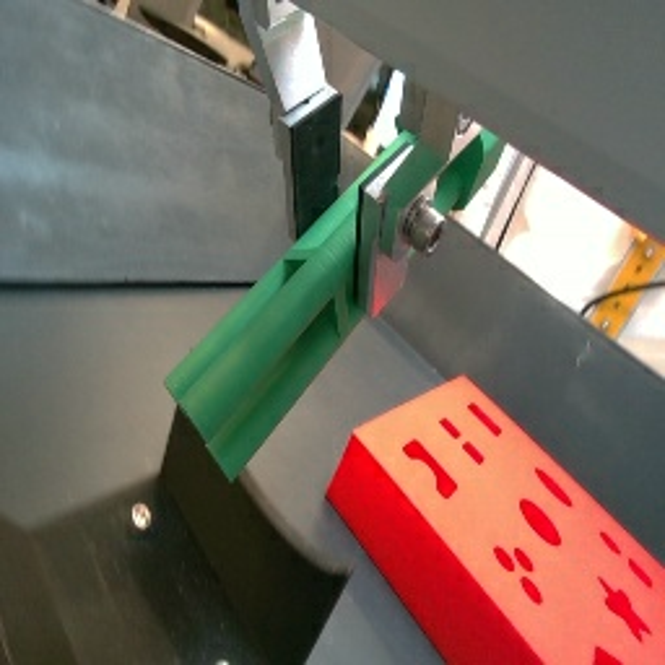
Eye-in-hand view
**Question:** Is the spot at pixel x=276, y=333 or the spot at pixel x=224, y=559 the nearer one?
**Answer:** the spot at pixel x=276, y=333

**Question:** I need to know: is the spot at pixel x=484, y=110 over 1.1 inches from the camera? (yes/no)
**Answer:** yes

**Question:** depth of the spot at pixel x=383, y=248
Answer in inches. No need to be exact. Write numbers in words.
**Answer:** five inches

